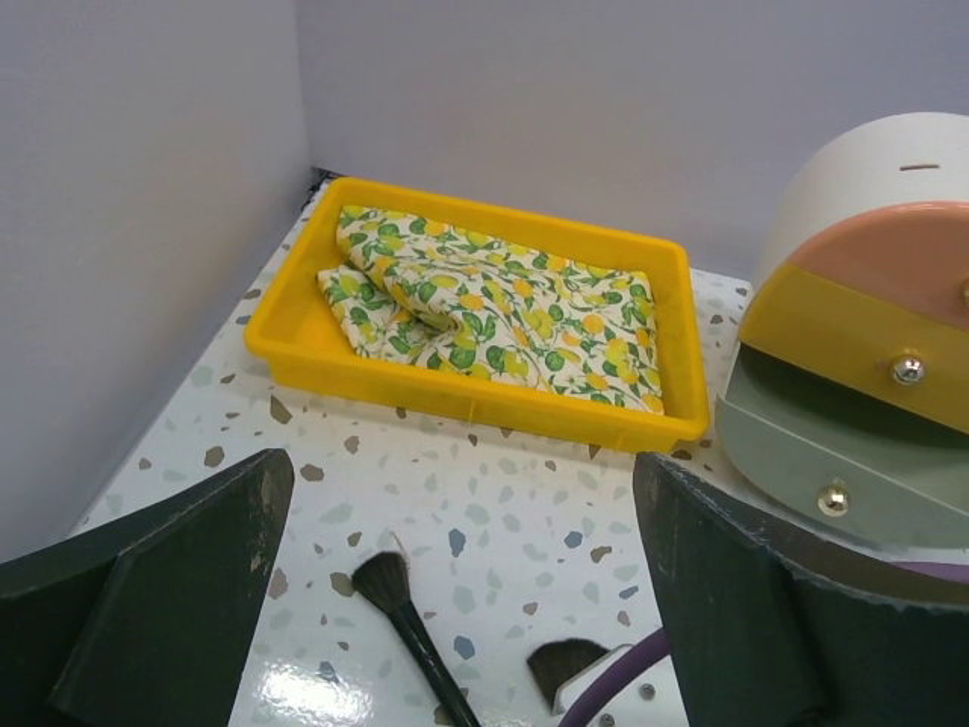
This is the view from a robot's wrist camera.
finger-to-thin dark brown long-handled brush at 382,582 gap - 28 cm
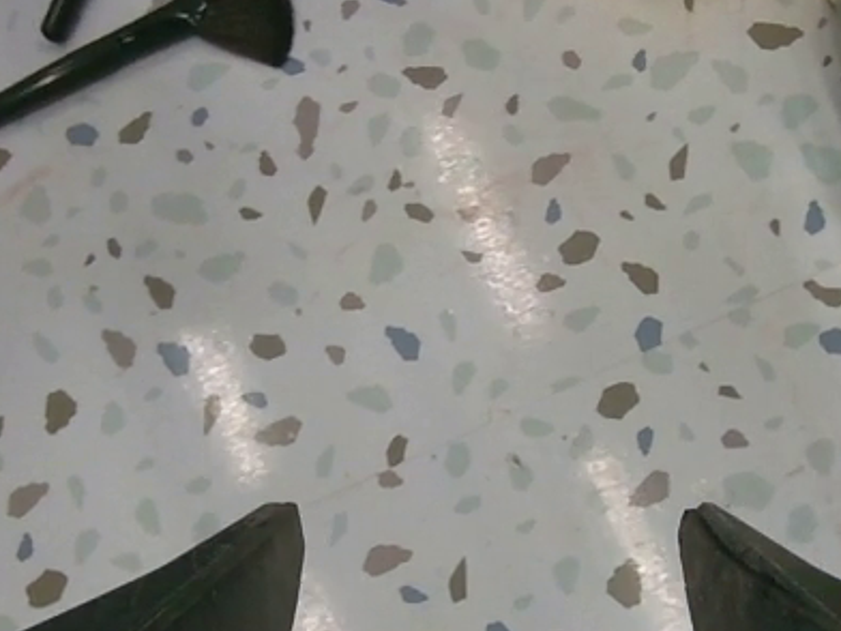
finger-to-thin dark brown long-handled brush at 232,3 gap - 35 cm
